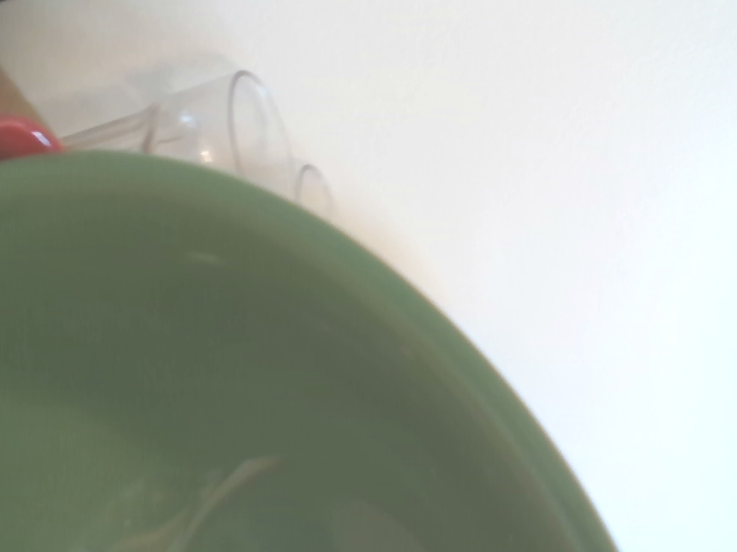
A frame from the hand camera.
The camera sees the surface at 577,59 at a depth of 0.513 m.
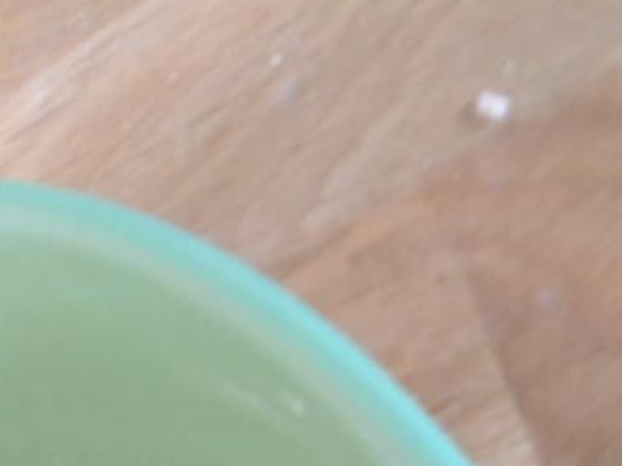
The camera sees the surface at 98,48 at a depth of 0.196 m.
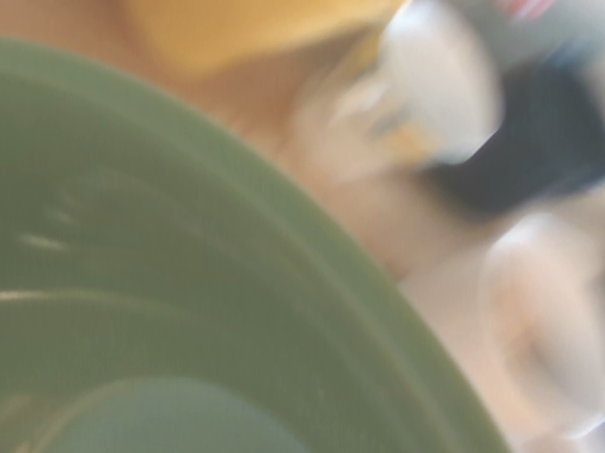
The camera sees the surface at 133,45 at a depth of 0.443 m.
